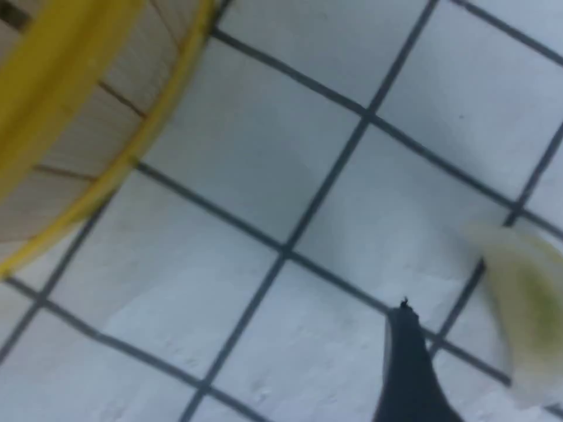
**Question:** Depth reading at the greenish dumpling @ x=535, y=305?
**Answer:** 151mm

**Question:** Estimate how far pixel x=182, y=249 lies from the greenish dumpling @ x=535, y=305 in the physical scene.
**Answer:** 101mm

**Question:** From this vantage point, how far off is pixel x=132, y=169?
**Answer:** 150mm

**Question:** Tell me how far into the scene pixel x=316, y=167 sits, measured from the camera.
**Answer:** 153mm

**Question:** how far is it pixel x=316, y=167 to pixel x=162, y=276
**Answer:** 54mm

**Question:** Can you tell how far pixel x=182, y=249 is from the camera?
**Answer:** 149mm

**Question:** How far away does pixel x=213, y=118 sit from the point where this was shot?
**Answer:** 152mm

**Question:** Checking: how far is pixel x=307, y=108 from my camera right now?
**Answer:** 153mm

